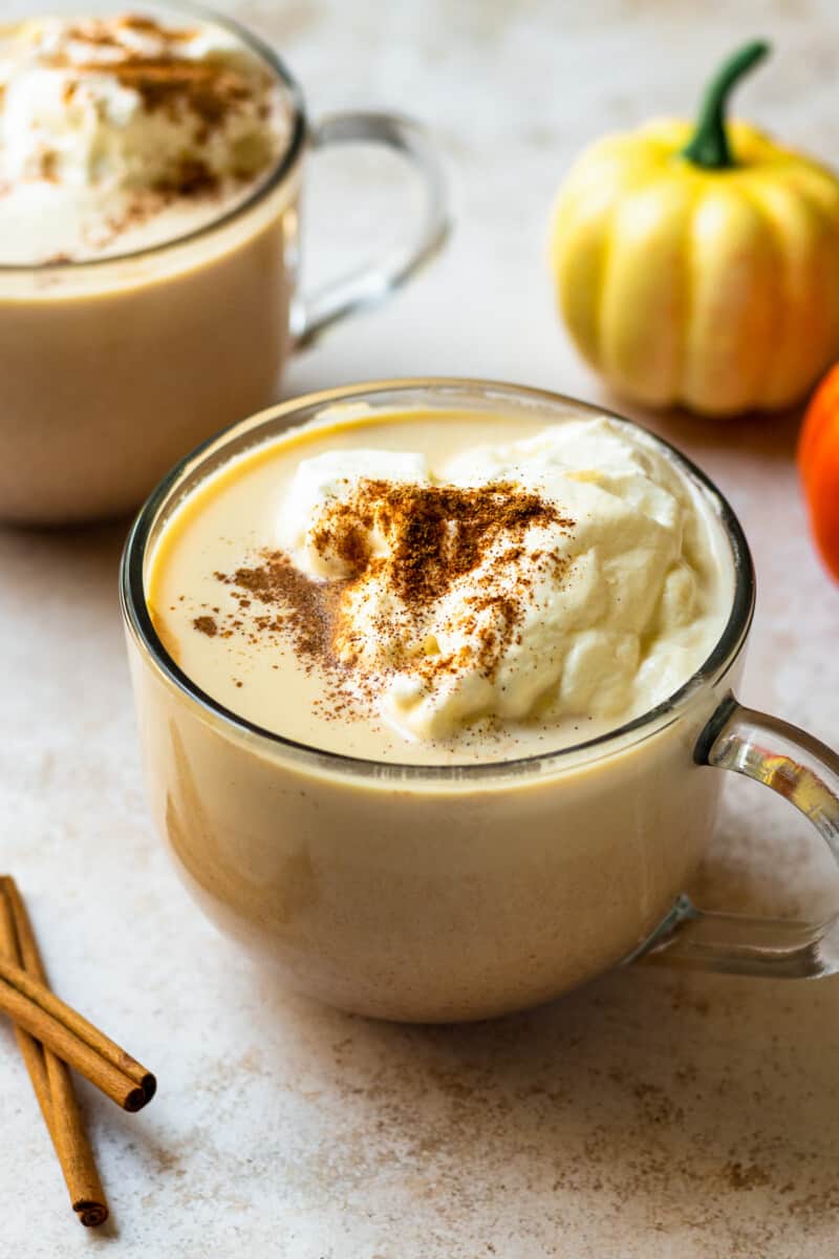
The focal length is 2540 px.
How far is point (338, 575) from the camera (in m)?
0.403
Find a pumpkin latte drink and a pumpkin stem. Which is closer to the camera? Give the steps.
Pumpkin latte drink: at (430, 690), depth ≈ 37.3 cm
Pumpkin stem: at (714, 109), depth ≈ 55.5 cm
Comparison: 37.3 < 55.5
Closer: pumpkin latte drink
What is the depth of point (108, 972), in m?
0.432
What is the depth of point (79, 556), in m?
0.526
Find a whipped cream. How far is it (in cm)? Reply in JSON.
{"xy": [507, 575], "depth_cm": 38.4}
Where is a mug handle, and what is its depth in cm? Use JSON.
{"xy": [401, 257], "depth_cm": 55.9}
